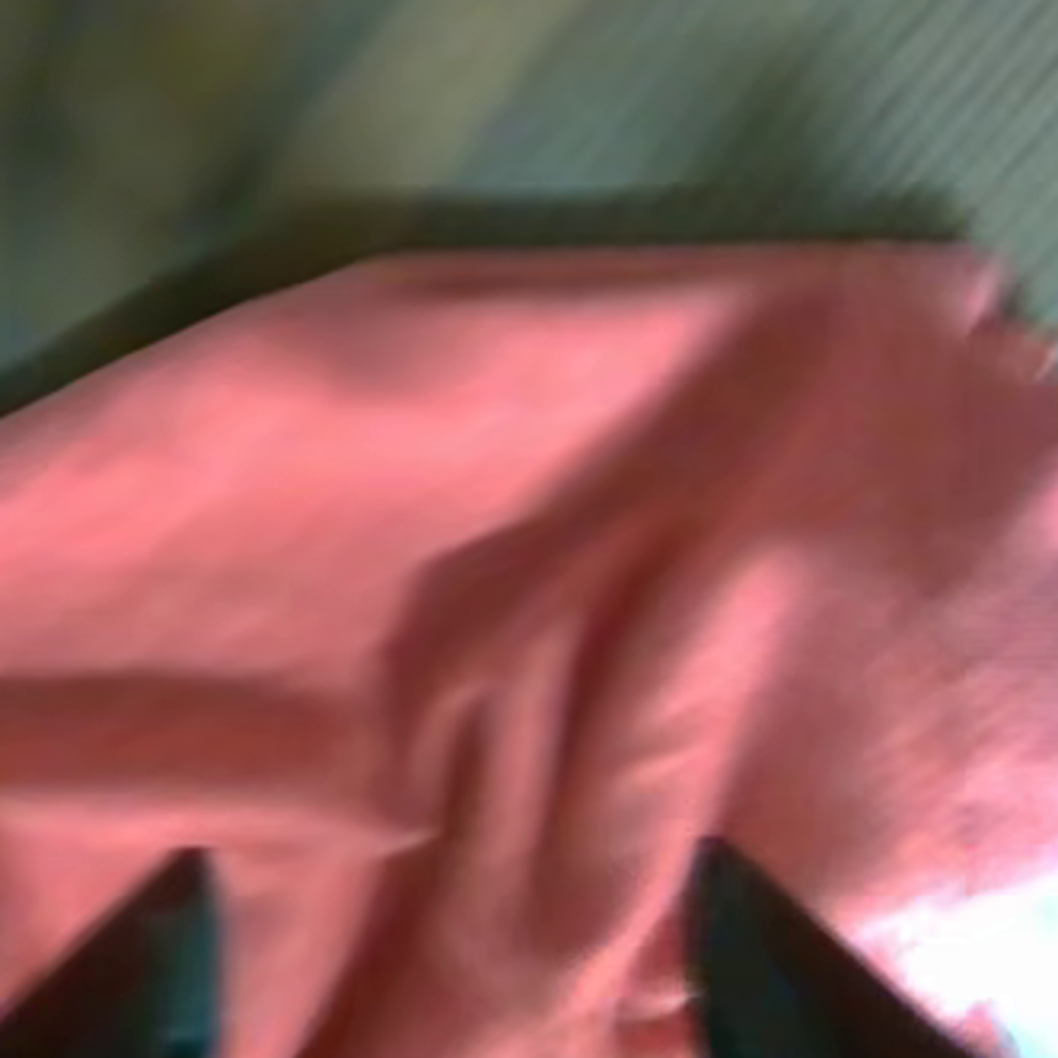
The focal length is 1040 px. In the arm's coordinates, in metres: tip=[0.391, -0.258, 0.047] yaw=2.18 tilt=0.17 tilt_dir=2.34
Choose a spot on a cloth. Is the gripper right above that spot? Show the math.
Cloth: at (536, 565)
Where the gripper would land: (380, 643)
Error right in the image ≈ 0.022 m
Error up in the image ≈ 0.012 m
Image right, in the arm's axes = (cos(yaw), sin(yaw)) = (cos(2.18), sin(2.18)) = (-0.572, 0.820)
Image up, in the arm's axes = (-sin(yaw), cos(yaw)) = (-0.820, -0.572)
Move = error right × image right + error up × image up = 0.022 × (-0.572, 0.820) + 0.012 × (-0.820, -0.572) = (-0.022, 0.011) m
New position = tip + move = (0.391, -0.258) + (-0.022, 0.011) = (0.369, -0.247) m
Length of the move = √((-0.022)² + 0.011²) = 0.025 m
Lined up (within 0.02 m)? 0.025 ≥ 0.02, so no
